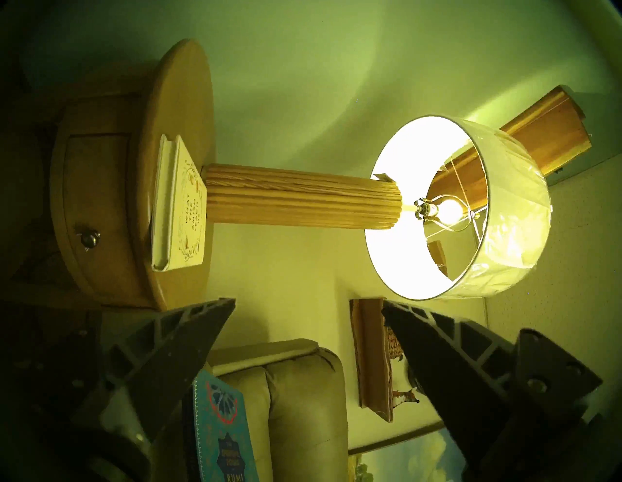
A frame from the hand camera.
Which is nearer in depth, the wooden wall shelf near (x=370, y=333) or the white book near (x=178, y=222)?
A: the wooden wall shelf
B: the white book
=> B
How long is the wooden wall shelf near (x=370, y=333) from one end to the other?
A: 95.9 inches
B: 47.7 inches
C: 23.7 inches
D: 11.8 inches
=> C
